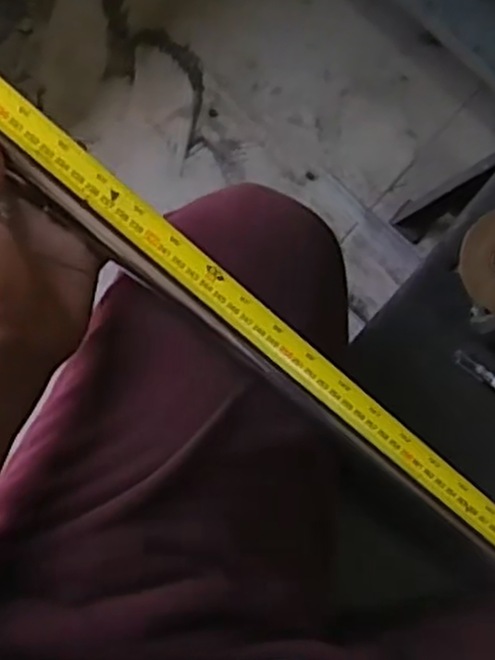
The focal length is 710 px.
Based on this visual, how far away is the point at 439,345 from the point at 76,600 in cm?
41.5

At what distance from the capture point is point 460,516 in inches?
17.40

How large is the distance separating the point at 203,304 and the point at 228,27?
32.79 inches

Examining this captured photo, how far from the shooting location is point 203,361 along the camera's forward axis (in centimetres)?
46.3

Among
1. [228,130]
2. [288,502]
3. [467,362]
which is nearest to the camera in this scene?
[288,502]

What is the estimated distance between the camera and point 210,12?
1.159m

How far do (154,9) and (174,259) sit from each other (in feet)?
2.768

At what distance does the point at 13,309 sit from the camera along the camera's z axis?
41.7 centimetres

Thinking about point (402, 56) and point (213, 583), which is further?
point (402, 56)

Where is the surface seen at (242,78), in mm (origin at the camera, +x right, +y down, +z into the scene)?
(0, -362, 1140)

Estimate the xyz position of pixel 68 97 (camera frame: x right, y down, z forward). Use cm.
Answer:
(-24.9, -32.0, 112.2)

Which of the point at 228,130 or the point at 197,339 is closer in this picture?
the point at 197,339

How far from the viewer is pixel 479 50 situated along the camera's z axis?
103.9cm

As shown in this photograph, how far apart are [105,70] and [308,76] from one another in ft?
0.976

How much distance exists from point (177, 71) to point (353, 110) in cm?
26.7

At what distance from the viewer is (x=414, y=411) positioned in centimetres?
69.6

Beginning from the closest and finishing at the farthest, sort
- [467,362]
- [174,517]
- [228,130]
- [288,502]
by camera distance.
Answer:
[174,517]
[288,502]
[467,362]
[228,130]

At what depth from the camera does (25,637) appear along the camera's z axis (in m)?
0.399

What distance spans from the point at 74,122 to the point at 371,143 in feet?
1.424

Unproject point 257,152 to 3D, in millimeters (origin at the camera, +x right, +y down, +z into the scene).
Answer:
(21, -255, 1127)

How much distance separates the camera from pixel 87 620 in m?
0.405

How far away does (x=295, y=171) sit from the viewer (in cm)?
112.8

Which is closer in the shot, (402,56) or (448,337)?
(448,337)
